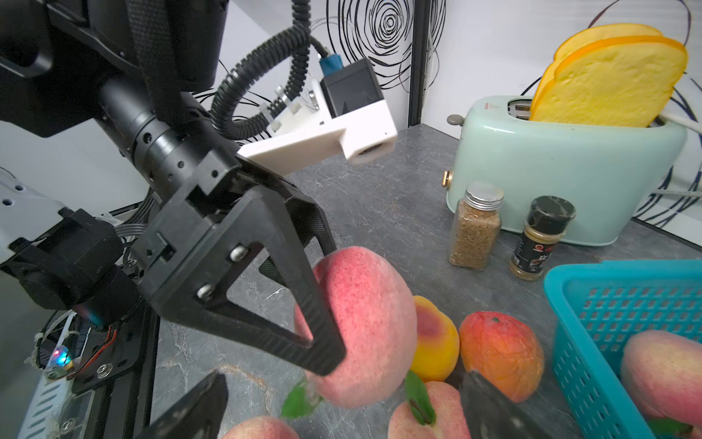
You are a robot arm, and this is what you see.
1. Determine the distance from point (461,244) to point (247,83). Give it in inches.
12.3 in
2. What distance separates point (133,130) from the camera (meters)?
0.139 m
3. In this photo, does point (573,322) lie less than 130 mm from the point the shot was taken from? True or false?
False
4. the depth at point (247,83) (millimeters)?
115 mm
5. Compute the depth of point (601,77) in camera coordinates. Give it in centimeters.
25.7 cm
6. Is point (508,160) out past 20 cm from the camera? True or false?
True
